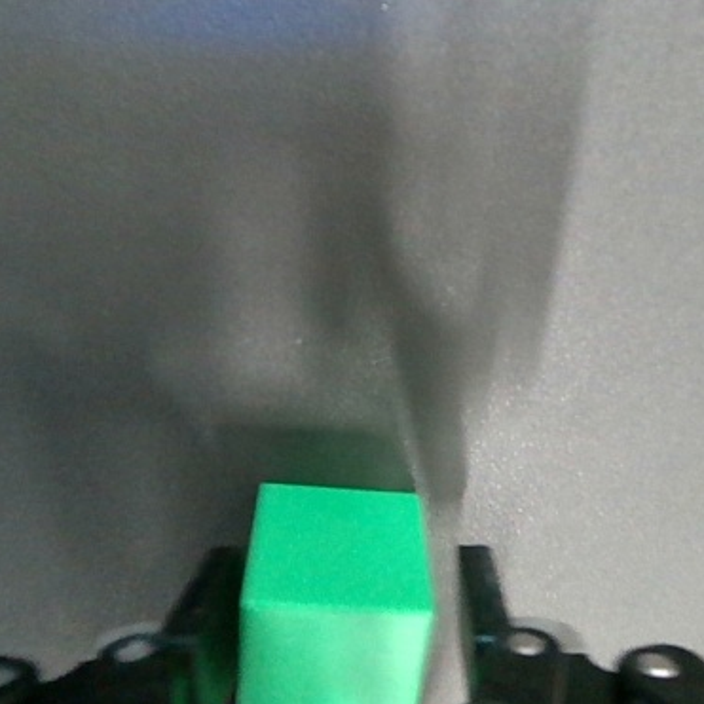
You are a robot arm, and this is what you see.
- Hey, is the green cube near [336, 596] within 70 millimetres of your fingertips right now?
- Yep.
